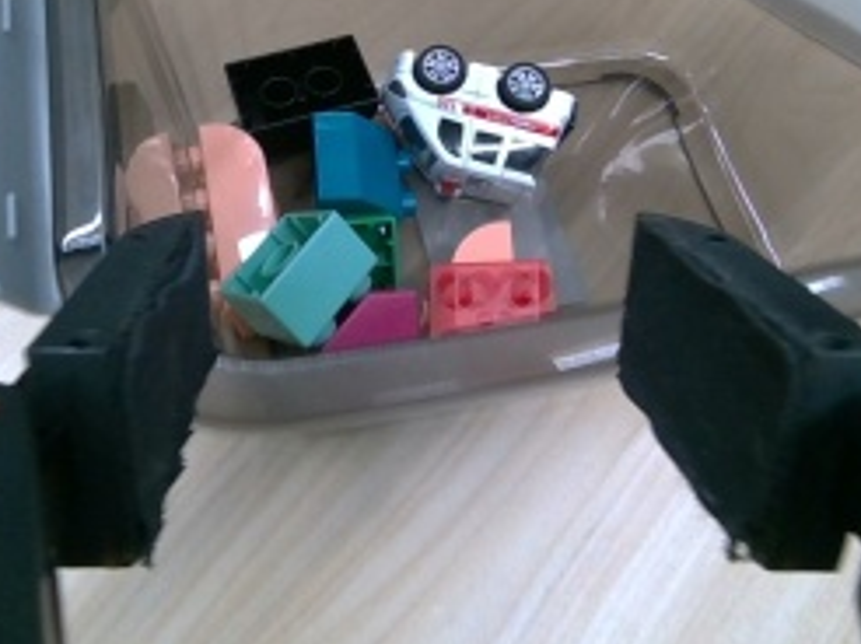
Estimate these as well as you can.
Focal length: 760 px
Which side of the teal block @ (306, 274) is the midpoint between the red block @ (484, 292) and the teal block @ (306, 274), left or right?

right

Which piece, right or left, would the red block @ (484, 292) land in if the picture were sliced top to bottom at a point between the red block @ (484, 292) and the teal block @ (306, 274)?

right

